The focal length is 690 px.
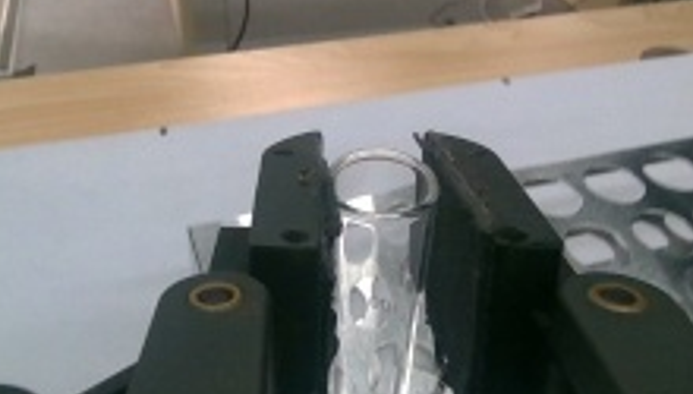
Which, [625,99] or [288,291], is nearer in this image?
[288,291]

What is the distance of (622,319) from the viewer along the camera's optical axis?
0.071 metres

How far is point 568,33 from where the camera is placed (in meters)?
0.501

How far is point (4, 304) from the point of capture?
0.851 feet

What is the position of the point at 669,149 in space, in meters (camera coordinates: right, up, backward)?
(0.109, 0.016, -0.239)

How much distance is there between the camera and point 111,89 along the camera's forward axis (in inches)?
16.08

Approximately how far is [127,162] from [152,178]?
0.018 metres

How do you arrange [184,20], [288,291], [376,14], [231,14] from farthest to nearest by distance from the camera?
1. [376,14]
2. [231,14]
3. [184,20]
4. [288,291]

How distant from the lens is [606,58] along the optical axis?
1.566 ft

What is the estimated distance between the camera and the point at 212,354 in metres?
0.064

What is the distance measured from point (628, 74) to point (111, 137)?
0.995ft

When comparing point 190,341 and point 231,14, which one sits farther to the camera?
point 231,14

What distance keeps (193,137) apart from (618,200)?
21.1 cm

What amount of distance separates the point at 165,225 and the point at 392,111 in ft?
0.467

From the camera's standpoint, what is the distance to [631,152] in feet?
0.777

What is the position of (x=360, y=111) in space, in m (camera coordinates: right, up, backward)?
(0.007, 0.046, -0.373)

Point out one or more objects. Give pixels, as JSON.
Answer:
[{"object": "clear glass test tube", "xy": [376, 278]}]

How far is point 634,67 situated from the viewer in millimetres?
429
